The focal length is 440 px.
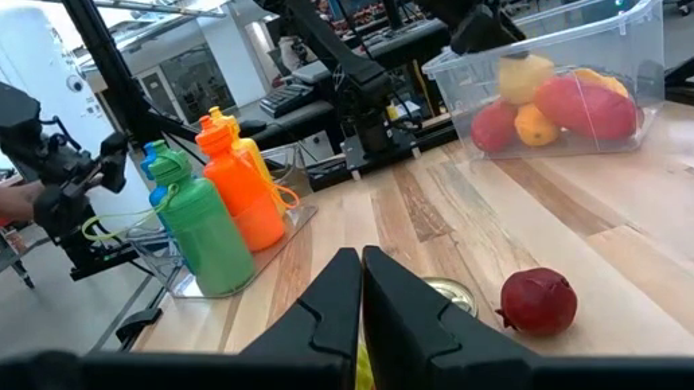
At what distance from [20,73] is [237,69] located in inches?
102.07

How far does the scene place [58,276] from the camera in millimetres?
3654

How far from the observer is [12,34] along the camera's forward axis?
3.55 meters

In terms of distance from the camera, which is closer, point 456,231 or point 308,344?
point 308,344

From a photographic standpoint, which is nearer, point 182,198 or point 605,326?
point 605,326

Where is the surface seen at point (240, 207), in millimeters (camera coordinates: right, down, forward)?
(-145, 17, 583)

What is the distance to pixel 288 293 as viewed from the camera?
495 mm

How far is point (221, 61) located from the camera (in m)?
5.63

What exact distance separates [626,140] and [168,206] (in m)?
0.52

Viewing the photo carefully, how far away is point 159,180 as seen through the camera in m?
0.49

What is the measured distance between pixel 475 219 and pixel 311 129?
0.76 meters

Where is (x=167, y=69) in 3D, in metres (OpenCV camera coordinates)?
(-2.302, -1.612, 5.435)

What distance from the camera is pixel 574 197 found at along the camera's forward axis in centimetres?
46.3

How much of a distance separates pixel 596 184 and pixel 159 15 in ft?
19.55

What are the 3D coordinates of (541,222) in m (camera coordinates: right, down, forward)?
(0.191, 0.027, 0.445)

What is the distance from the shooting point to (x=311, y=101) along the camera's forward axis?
1296 mm

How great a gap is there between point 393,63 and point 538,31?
59.8 centimetres

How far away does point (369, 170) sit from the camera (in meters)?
0.76

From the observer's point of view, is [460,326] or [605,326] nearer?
[460,326]

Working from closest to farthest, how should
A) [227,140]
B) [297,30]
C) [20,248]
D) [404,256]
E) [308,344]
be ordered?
[308,344], [404,256], [227,140], [297,30], [20,248]

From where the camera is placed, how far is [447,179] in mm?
617

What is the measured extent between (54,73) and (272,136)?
12.814ft

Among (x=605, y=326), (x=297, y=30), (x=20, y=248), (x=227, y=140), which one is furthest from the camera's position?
(x=20, y=248)
